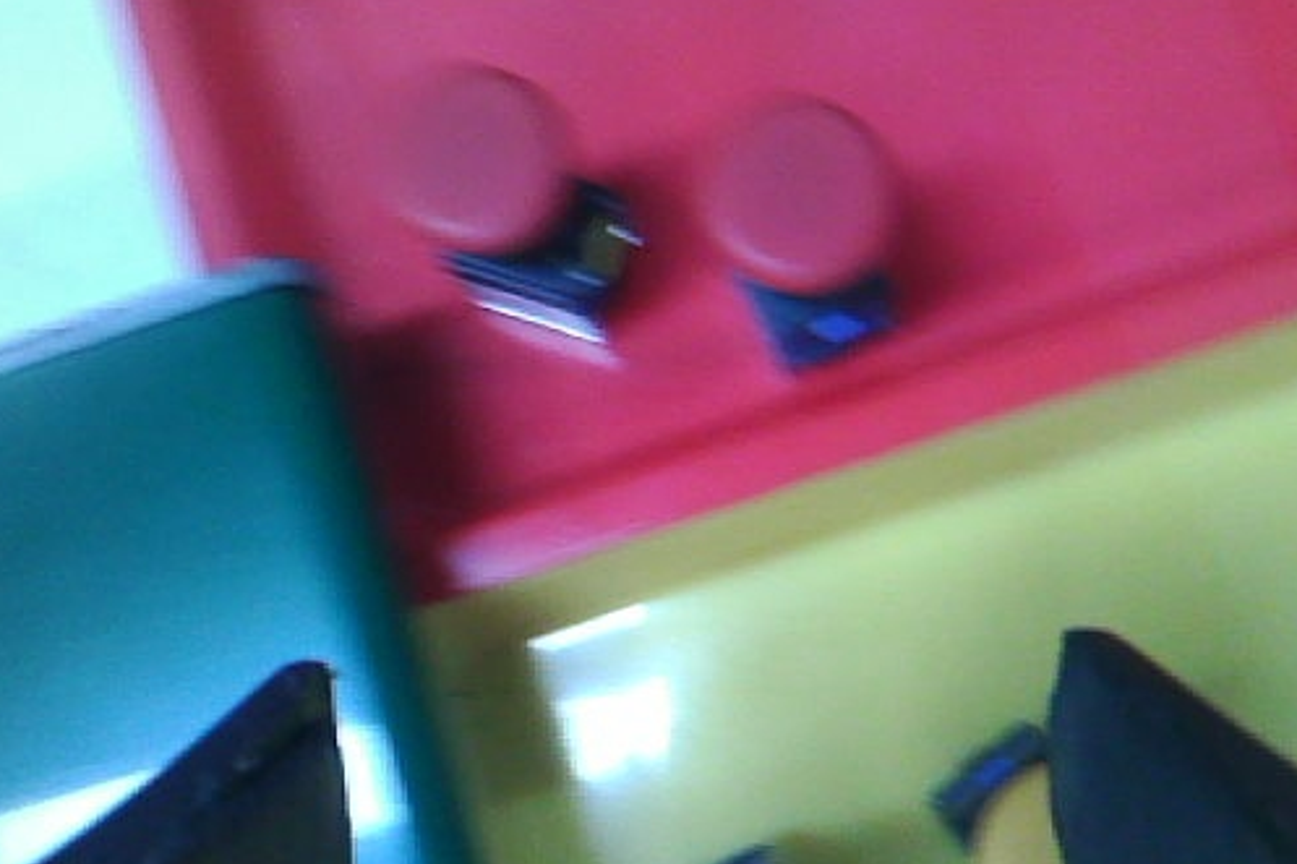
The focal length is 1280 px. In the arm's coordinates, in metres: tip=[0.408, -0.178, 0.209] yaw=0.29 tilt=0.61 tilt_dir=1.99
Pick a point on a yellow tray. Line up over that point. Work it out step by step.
Yellow tray: at (1293, 510)
Where the gripper would land: (788, 732)
Offset right in the image ~ 0.120 m
Offset up in the image ~ 0.048 m
Image right, in the arm's axes = (cos(yaw), sin(yaw)) = (cos(0.29), sin(0.29)) = (0.958, 0.286)
Image up, in the arm's axes = (-sin(yaw), cos(yaw)) = (-0.286, 0.958)
Move = offset right * image right + offset up * image up = 0.120 * (0.958, 0.286) + 0.048 * (-0.286, 0.958) = (0.101, 0.080) m
New position = tip + move = (0.408, -0.178) + (0.101, 0.080) = (0.509, -0.098) m
Distance to move = sqrt(0.101**2 + 0.080**2) = 0.129 m
Lined up before moving (within 0.02 m)? 0.129 >= 0.02, so no
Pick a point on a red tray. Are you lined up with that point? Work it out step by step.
Red tray: at (1180, 58)
Where the gripper would land: (788, 732)
Offset right in the image ~ 0.105 m
Offset up in the image ~ 0.161 m
Image right, in the arm's axes = (cos(yaw), sin(yaw)) = (cos(0.29), sin(0.29)) = (0.958, 0.286)
Image up, in the arm's axes = (-sin(yaw), cos(yaw)) = (-0.286, 0.958)
Move = offset right * image right + offset up * image up = 0.105 * (0.958, 0.286) + 0.161 * (-0.286, 0.958) = (0.055, 0.184) m
New position = tip + move = (0.408, -0.178) + (0.055, 0.184) = (0.463, 0.006) m
Distance to move = sqrt(0.055**2 + 0.184**2) = 0.192 m
Lined up (within 0.02 m)? 0.192 >= 0.02, so no
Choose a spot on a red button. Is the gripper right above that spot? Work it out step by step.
Red button: at (799, 202)
Where the gripper would land: (788, 732)
Offset right in the image ~ 0.010 m
Offset up in the image ~ 0.098 m
Image right, in the arm's axes = (cos(yaw), sin(yaw)) = (cos(0.29), sin(0.29)) = (0.958, 0.286)
Image up, in the arm's axes = (-sin(yaw), cos(yaw)) = (-0.286, 0.958)
Move = offset right * image right + offset up * image up = 0.010 * (0.958, 0.286) + 0.098 * (-0.286, 0.958) = (-0.018, 0.097) m
New position = tip + move = (0.408, -0.178) + (-0.018, 0.097) = (0.390, -0.081) m
Distance to move = sqrt((-0.018)**2 + 0.097**2) = 0.099 m
Lined up (within 0.02 m)? 0.099 >= 0.02, so no
